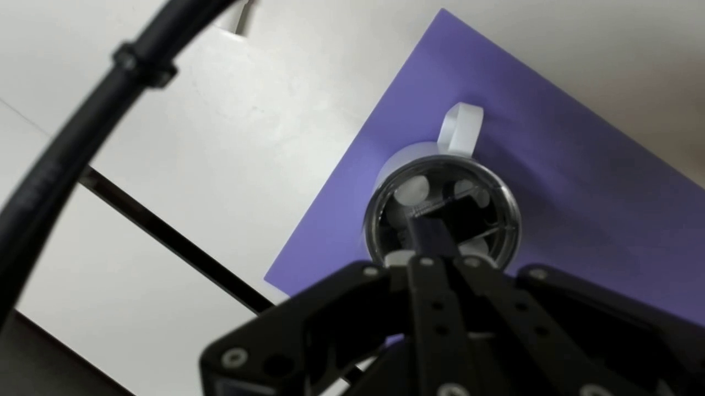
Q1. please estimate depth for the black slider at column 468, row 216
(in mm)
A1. 230 mm, roughly.

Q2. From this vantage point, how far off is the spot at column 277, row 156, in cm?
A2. The spot at column 277, row 156 sits about 32.8 cm away.

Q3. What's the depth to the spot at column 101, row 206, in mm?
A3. The depth is 356 mm.

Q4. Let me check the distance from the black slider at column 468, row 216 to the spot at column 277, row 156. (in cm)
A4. Close to 16.7 cm.

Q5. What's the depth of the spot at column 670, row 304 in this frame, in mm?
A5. That's 320 mm.

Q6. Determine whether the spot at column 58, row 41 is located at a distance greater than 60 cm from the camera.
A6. No.

